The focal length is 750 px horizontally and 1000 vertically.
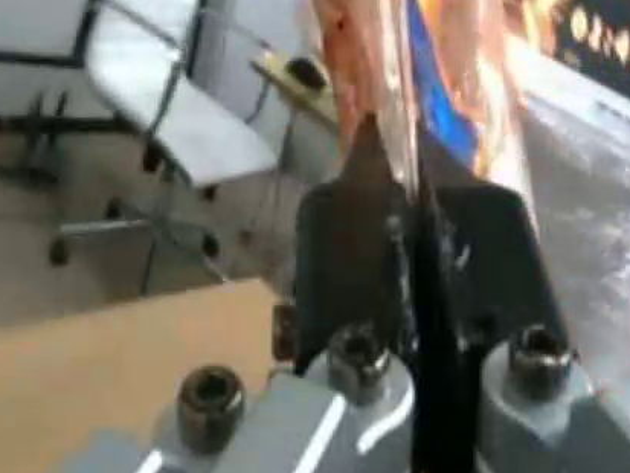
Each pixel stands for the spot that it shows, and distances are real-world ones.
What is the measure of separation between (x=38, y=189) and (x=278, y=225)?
3.230ft

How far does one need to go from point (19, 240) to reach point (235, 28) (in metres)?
1.26

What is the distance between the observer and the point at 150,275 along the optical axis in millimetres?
2625

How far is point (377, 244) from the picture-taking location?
0.12 m

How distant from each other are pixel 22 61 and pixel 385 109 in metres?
2.96

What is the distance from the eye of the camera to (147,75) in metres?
2.28

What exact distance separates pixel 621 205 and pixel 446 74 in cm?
47.4

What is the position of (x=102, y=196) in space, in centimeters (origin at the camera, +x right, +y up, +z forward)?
(-85.5, 12.7, 300.0)

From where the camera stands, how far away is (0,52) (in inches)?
110.10

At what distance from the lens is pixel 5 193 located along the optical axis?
275.7 centimetres

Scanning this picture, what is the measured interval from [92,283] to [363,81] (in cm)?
248.7

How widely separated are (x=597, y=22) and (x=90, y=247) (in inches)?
73.32

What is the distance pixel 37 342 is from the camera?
700 millimetres

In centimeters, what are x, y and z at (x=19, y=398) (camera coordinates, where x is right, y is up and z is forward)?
(-24.9, -10.1, 63.3)

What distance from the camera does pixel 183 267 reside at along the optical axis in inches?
107.91

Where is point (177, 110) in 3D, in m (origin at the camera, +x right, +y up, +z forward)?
(-0.445, 0.309, 2.395)

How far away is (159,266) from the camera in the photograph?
2.69 metres

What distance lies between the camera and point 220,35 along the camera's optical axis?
3348mm
